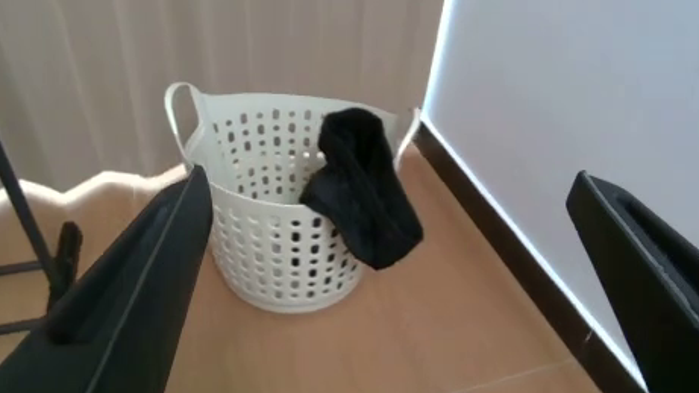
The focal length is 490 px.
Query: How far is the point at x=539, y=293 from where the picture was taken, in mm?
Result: 1033 millimeters or so.
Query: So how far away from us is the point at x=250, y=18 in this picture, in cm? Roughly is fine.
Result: Maybe 112 centimeters.
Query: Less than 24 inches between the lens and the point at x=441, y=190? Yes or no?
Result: no
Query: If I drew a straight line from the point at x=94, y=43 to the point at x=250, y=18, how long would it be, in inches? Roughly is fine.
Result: I get 13 inches.
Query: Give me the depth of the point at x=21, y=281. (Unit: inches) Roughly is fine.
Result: 39 inches.
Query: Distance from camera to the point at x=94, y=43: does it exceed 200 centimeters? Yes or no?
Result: no
